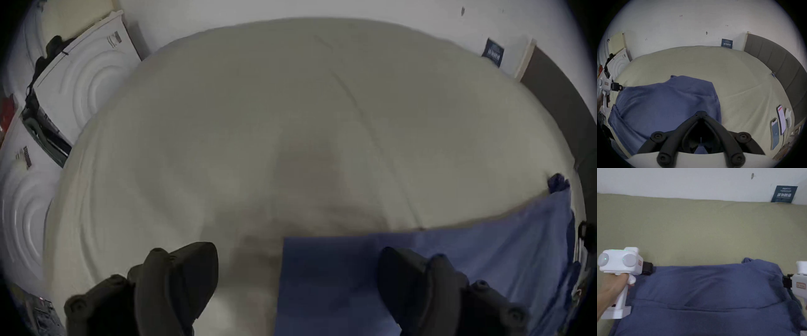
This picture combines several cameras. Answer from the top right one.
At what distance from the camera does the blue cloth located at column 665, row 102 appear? 158 millimetres
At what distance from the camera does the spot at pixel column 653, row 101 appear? 158 millimetres
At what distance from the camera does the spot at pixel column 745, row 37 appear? 599 millimetres
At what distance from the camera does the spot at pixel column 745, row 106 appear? 166 millimetres
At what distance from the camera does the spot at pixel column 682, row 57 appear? 405 millimetres
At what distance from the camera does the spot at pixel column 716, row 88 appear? 218 millimetres
